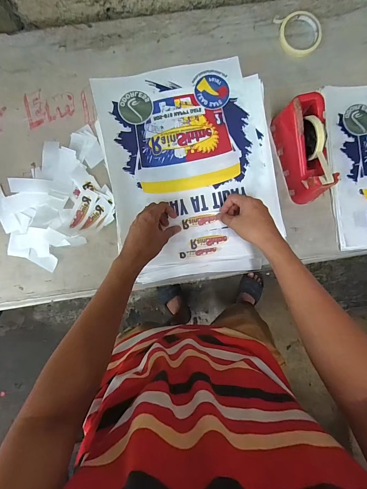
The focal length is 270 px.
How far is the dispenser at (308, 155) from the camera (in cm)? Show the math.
Edge pixels: (294, 98), (313, 200)
True span ≈ 21.9 cm
Span in pixels = sqrt((313 - 294)^2 + (200 - 98)^2) = 104 px
Depth = focal length * true span / span in pixels = 270 * 21.9 / 104 = 56.9 cm
